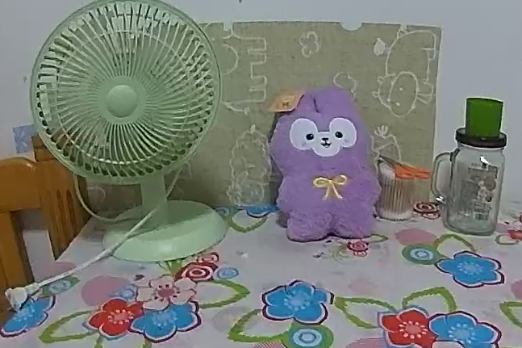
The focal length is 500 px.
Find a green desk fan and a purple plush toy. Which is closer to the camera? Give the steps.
Green desk fan: pixel (128, 109), depth ≈ 48.4 cm
Purple plush toy: pixel (323, 174), depth ≈ 64.7 cm
Comparison: 48.4 < 64.7
Closer to the camera: green desk fan
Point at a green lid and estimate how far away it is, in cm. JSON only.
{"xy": [484, 118], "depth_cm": 62.7}
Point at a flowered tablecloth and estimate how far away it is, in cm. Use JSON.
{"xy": [362, 270], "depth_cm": 58.5}
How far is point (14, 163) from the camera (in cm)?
67.1
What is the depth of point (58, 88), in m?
0.47
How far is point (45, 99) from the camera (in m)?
0.48
